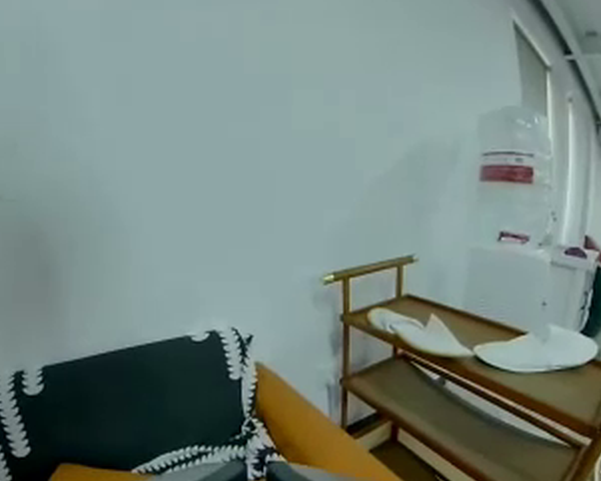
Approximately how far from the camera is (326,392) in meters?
0.934

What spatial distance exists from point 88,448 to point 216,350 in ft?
1.202

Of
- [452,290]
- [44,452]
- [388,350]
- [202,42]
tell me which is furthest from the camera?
[452,290]

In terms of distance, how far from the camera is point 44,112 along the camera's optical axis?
1.545ft

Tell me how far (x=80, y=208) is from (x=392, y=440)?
1089 mm

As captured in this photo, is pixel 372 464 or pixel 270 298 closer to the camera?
pixel 372 464

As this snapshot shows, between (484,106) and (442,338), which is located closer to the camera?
(442,338)

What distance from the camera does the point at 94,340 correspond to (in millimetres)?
539

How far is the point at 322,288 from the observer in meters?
0.890

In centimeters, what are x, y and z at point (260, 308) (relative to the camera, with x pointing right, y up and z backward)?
(-10.4, -17.7, -77.6)

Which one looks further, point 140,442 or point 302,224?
point 302,224

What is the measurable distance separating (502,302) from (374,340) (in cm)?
48.5

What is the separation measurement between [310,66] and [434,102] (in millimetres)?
570

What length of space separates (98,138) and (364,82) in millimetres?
748

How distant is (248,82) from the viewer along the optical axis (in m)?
0.713

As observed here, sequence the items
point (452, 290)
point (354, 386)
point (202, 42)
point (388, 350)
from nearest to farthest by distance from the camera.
point (202, 42) < point (354, 386) < point (388, 350) < point (452, 290)

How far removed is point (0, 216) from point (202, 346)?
0.516 meters

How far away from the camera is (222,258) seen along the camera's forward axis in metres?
0.707

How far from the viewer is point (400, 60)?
39.58 inches

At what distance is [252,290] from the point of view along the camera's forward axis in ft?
2.493

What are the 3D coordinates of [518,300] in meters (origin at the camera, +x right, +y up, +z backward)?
(0.752, -0.166, -0.929)

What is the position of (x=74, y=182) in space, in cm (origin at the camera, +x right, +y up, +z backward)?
(-43.7, 13.8, -51.4)

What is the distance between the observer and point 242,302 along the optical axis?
2.444 feet
